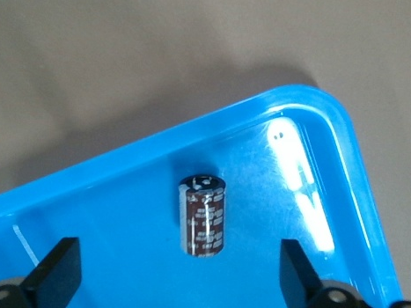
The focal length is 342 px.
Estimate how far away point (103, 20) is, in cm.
21.0
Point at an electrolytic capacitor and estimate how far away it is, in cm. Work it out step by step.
Pixel: (201, 217)
Edge pixels: (202, 174), (202, 257)
Apparent size = 257 - 174 = 83 px
Actual size ≈ 5.2 cm
Distance = focal length × actual size / apparent size = 342 × 5.2 / 83 = 21.4 cm
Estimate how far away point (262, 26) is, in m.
0.210
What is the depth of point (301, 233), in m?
0.244
